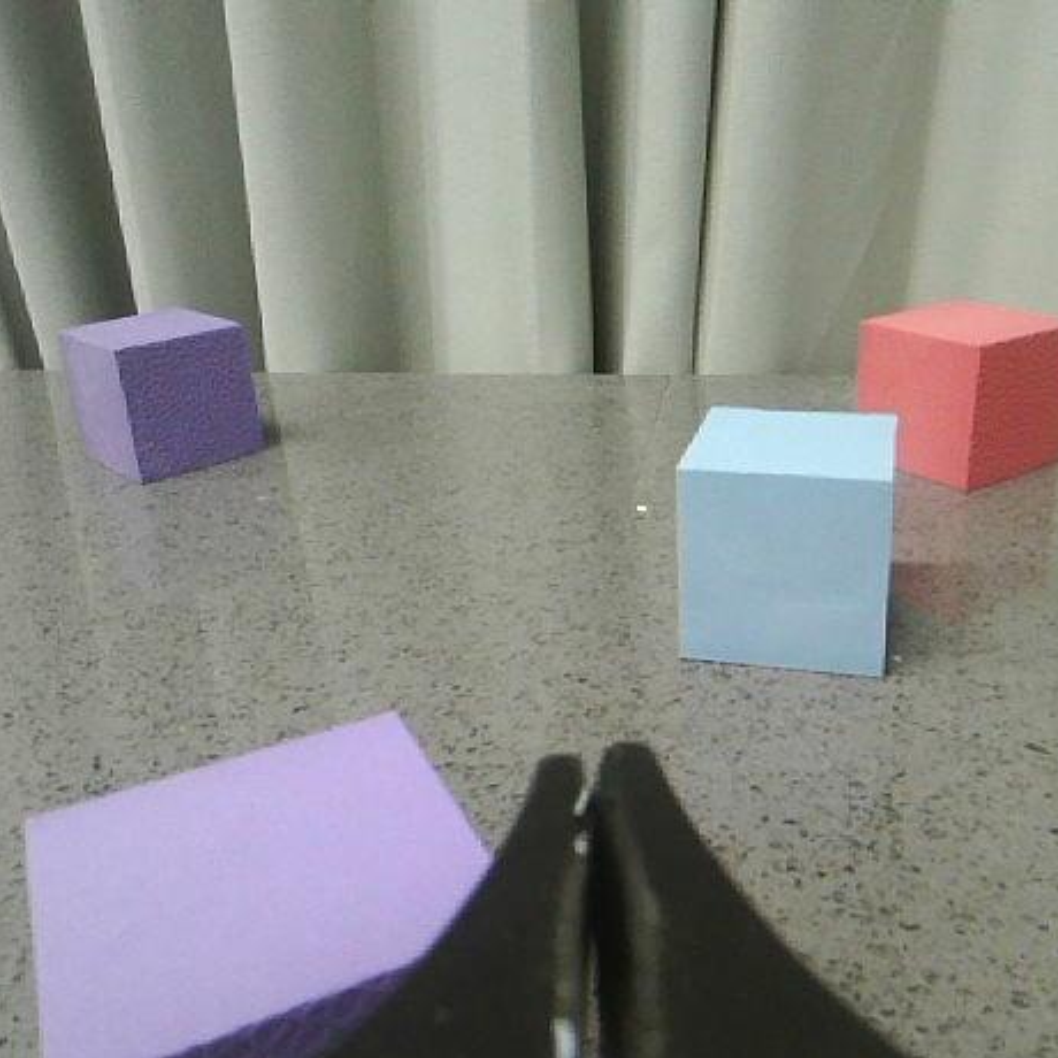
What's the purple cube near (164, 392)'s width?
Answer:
The true width of the purple cube near (164, 392) is 7.9 cm.
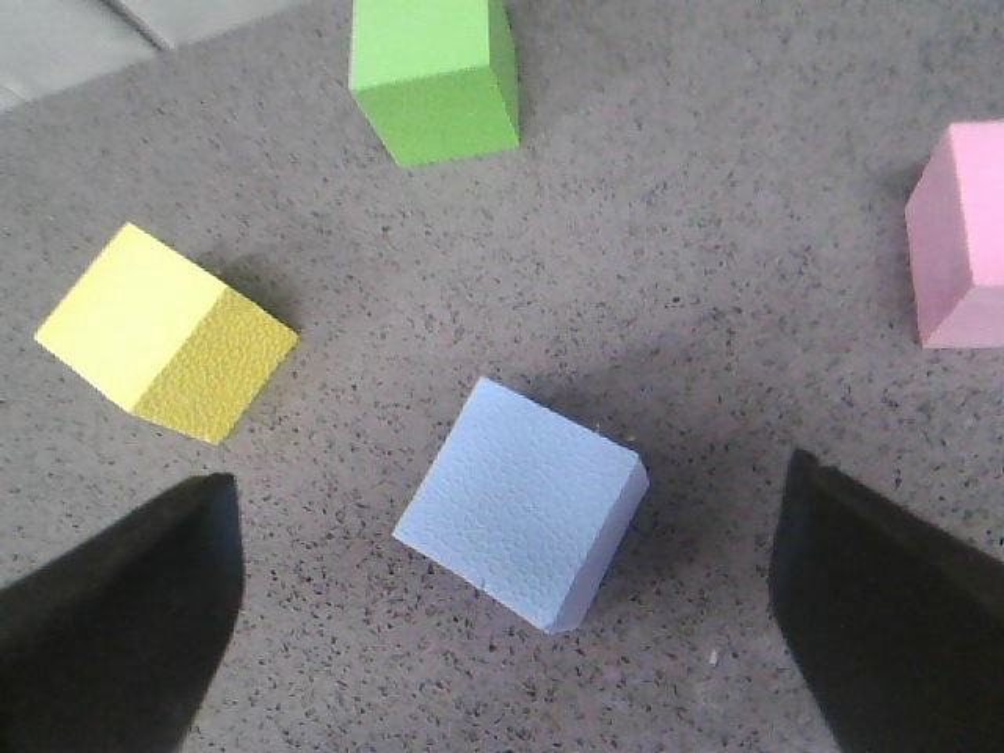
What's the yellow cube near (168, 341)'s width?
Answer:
The true width of the yellow cube near (168, 341) is 5.8 cm.
